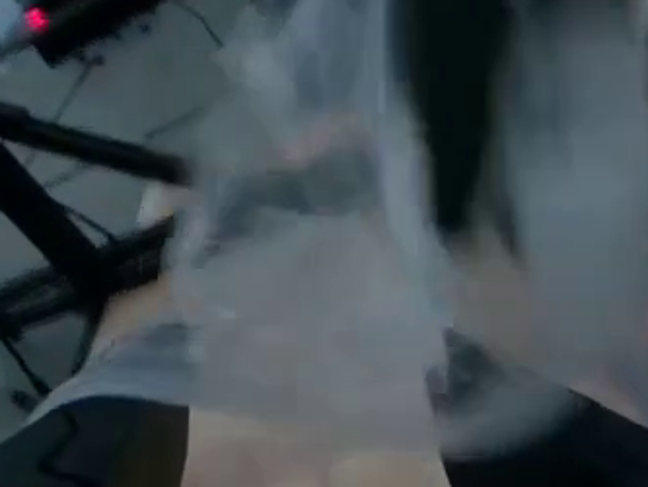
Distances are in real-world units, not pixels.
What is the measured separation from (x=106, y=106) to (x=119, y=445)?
3.469 meters

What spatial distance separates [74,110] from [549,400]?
377.8 cm

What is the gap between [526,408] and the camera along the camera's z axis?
77mm

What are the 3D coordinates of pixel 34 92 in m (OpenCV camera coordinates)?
(-1.755, -0.915, 3.635)

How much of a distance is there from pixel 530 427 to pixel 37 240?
0.572 meters

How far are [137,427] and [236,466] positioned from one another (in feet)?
1.172

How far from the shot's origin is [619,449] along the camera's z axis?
68mm

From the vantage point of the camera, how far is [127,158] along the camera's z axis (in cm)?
51.2

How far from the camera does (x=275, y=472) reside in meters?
0.390

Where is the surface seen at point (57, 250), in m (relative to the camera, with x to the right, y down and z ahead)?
(-0.255, 0.006, 0.578)

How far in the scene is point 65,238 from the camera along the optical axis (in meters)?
0.574

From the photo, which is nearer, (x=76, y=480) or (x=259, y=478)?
(x=76, y=480)

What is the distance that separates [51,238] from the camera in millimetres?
570

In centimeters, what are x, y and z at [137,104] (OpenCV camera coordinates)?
(-93.1, -69.2, 305.6)

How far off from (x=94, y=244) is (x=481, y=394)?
22.65 inches

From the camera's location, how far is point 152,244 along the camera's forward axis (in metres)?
0.619

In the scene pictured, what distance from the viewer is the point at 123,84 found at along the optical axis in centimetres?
338.8

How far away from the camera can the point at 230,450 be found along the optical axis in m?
0.416

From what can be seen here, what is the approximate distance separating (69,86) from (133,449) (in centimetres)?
409.4

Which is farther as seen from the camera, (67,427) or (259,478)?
(259,478)
